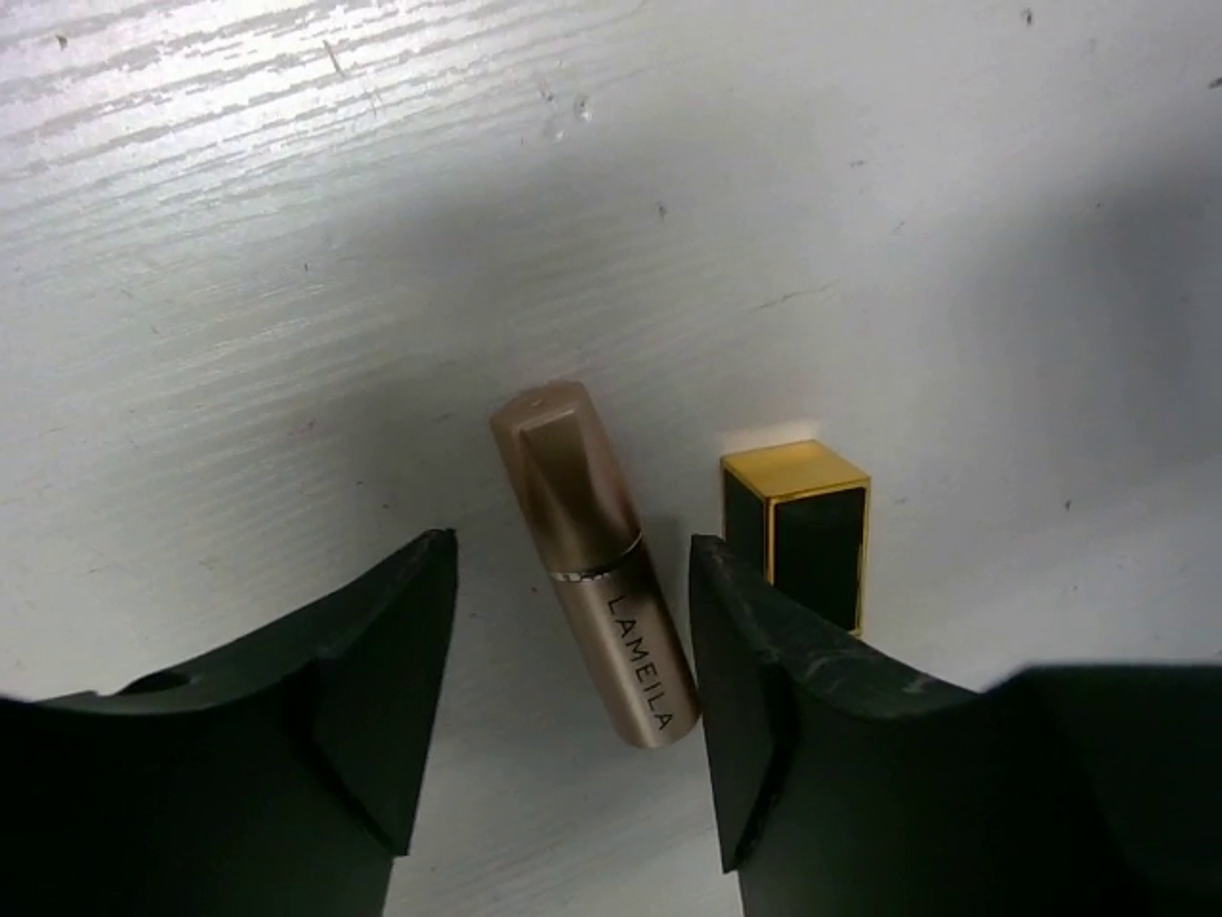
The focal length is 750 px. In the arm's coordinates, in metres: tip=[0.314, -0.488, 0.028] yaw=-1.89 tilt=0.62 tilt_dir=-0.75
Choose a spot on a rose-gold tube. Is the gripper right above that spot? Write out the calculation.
Rose-gold tube: pixel (562, 467)
Spot straight below the gripper: (569, 549)
Error right in the image ≈ -0.004 m
Error up in the image ≈ 0.021 m
Image right, in the arm's axes = (cos(yaw), sin(yaw)) = (cos(-1.89), sin(-1.89)) = (-0.314, -0.949)
Image up, in the arm's axes = (-sin(yaw), cos(yaw)) = (0.949, -0.314)
Move = error right × image right + error up × image up = -0.004 × (-0.314, -0.949) + 0.021 × (0.949, -0.314) = (0.021, -0.003) m
Target = tip + move = (0.314, -0.488) + (0.021, -0.003) = (0.335, -0.491) m
Length of the move = √(0.021² + (-0.003)²) = 0.021 m
Lined up (within 0.02 m)? 0.021 ≥ 0.02, so no
